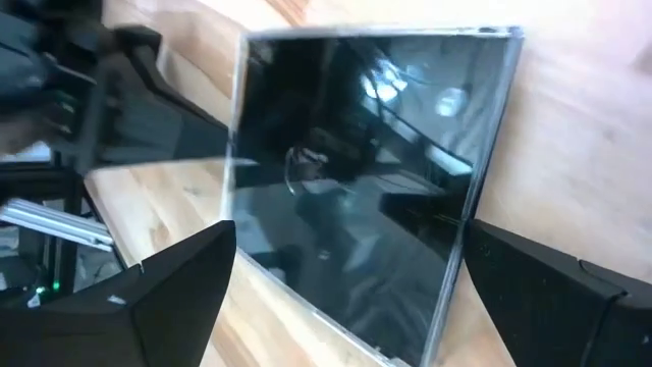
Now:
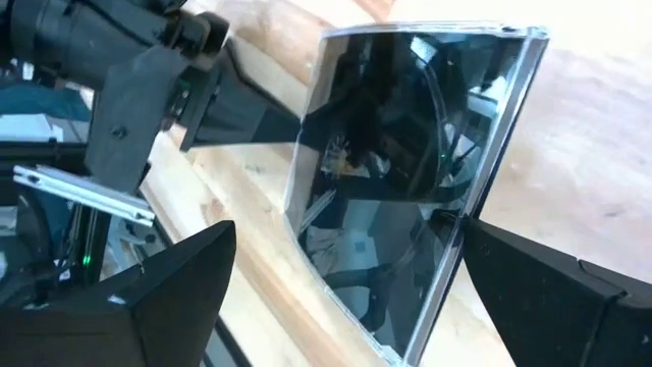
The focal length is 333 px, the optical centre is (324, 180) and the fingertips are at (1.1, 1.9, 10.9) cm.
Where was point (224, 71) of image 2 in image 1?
[119, 80]
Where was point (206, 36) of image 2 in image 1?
[106, 45]
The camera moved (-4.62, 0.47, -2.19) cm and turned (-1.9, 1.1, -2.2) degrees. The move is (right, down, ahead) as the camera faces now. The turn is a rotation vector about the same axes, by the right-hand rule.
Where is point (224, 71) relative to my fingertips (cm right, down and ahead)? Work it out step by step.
Same point in image 1: (119, 80)
Lens distortion: small
With the camera's turn undone = (119, 80) rotated by (1.9, -1.1, 2.2) degrees = (112, 58)
Disparity in x = 112 − 224 = -112 px
Pixels from centre = 112 − 324 = -212 px
Depth = (focal length × move right − pixels from centre × move ahead) ÷ disparity = (333 × (-4.62) − (-212) × (-2.19)) ÷ (-112) = (-1538.46 − 464.28) ÷ (-112) = -2002.74 ÷ (-112) = 17.9 cm
Right of the camera = (x − centre x) × depth ÷ focal length = (224 − 324) × 17.9 ÷ 333 = -5.4 cm
Down from the camera = (y − centre y) × depth ÷ focal length = (71 − 180) × 17.9 ÷ 333 = -5.9 cm
From the fingertips = (right, down, depth) − fingertips = (-5.4, -5.9, 17.9) − (1.1, 1.9, 10.9) = (-6.5, -7.8, 7.0) cm
Is that point where the fingertips would close? no
